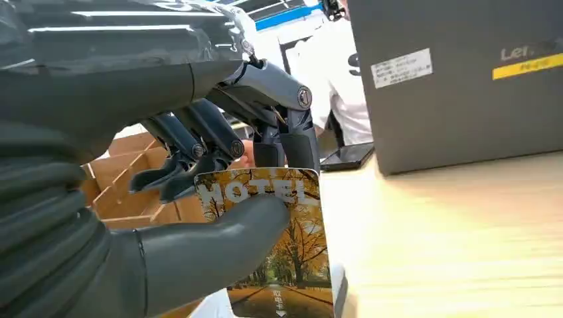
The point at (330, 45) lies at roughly eighty-one centimetres from the camera.
